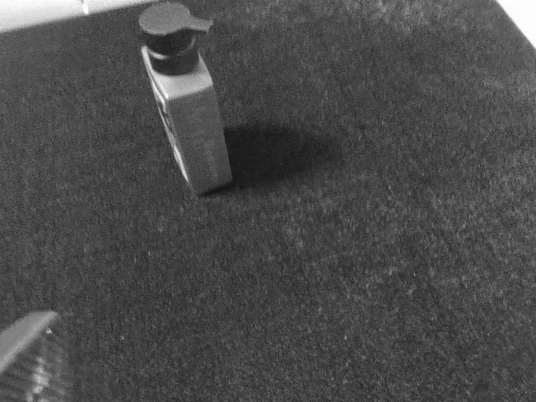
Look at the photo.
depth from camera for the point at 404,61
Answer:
Maybe 573 mm.
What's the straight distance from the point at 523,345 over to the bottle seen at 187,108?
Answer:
Roughly 260 mm in a straight line.
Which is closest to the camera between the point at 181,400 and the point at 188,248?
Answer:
the point at 181,400
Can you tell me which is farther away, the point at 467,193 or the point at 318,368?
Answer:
The more distant is the point at 467,193.
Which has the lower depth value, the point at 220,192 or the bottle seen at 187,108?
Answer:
That's the bottle seen at 187,108.
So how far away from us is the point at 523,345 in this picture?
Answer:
Close to 400 mm.
